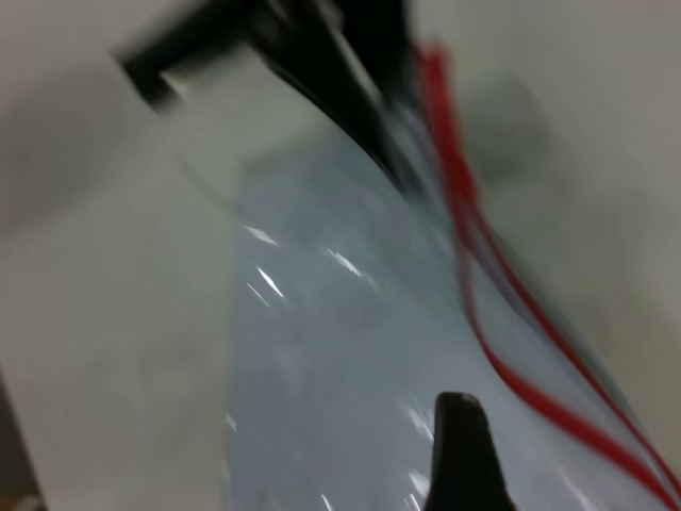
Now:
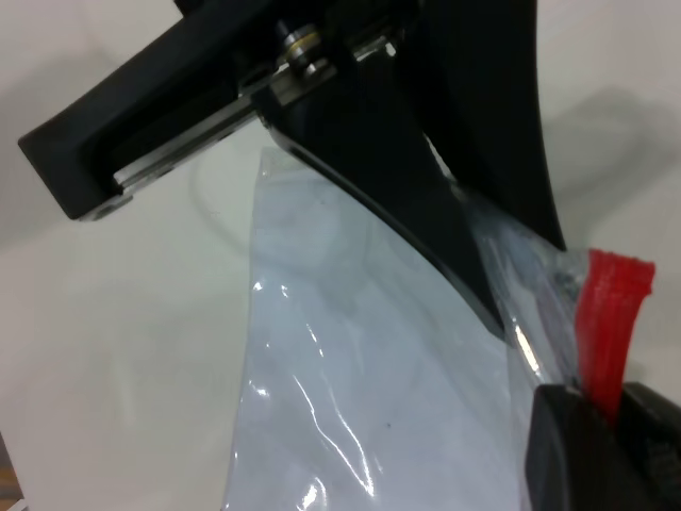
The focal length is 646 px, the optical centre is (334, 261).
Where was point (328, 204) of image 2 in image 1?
[315, 237]
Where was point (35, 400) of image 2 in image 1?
[48, 395]
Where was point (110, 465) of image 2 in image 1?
[112, 450]
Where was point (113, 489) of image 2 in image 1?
[114, 471]
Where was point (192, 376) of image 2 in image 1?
[191, 375]
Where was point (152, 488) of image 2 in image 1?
[149, 469]
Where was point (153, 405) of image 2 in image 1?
[155, 399]
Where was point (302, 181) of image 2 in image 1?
[295, 218]
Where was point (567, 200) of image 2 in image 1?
[504, 241]
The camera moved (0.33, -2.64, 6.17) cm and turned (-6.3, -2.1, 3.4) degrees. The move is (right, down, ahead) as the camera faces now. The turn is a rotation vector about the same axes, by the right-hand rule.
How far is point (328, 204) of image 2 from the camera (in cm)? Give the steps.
Same point in image 1: (315, 237)
Lens distortion: small
With the camera's turn undone = (315, 237) rotated by (6.3, 2.1, -3.4) degrees = (335, 166)
Disparity in y = 166 − 204 = -38 px
Pixels from centre = 166 − 261 = -95 px
Depth = (focal length × move down − pixels from centre × move ahead) / disparity = (646 × (-2.64) − (-95) × 6.17) / (-38) = (-1705.44 − (-586.15)) / (-38) = -1119.29 / (-38) = 29.5 cm
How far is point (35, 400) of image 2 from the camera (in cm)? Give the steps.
Same point in image 1: (48, 395)
Lens distortion: small
With the camera's turn undone = (48, 395) rotated by (6.3, 2.1, -3.4) degrees = (87, 336)
Disparity in y = 336 − 400 = -64 px
Pixels from centre = 336 − 261 = 75 px
Depth = (focal length × move down − pixels from centre × move ahead) / disparity = (646 × (-2.64) − 75 × 6.17) / (-64) = (-1705.44 − 462.75) / (-64) = -2168.19 / (-64) = 33.9 cm
